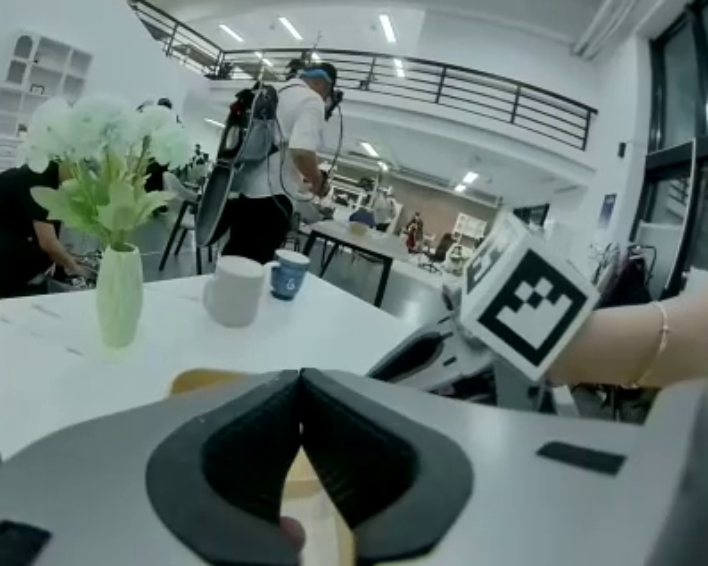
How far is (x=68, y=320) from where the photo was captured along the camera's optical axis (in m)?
0.233

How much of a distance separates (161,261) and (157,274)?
122 millimetres

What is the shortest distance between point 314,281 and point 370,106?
4230 mm

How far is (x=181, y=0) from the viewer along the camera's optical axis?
2.715 meters

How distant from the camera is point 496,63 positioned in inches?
129.96

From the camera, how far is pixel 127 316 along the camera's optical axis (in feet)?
0.810

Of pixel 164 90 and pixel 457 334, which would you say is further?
pixel 164 90

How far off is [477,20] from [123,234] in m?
5.602

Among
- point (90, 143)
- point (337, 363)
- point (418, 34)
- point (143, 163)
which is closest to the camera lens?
point (90, 143)

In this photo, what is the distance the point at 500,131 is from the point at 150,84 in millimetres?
5149

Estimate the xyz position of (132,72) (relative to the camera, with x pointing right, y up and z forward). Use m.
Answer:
(-2.733, 2.669, 2.025)

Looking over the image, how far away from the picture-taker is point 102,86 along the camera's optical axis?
5.725 feet

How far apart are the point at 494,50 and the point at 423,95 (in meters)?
1.441

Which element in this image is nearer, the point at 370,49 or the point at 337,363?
the point at 337,363

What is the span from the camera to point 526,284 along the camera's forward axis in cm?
14.9

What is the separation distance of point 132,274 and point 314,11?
5888 millimetres

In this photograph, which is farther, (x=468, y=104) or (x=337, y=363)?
(x=468, y=104)

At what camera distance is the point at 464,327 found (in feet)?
0.525

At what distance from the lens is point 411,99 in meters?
3.647

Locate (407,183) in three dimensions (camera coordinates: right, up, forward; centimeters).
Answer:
(105.4, 185.0, 489.0)

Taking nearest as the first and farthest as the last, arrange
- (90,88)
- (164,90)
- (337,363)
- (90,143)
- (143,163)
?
1. (90,143)
2. (143,163)
3. (337,363)
4. (90,88)
5. (164,90)

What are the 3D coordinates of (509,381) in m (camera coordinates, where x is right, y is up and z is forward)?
(0.099, -0.063, 0.165)

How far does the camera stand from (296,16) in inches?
138.80
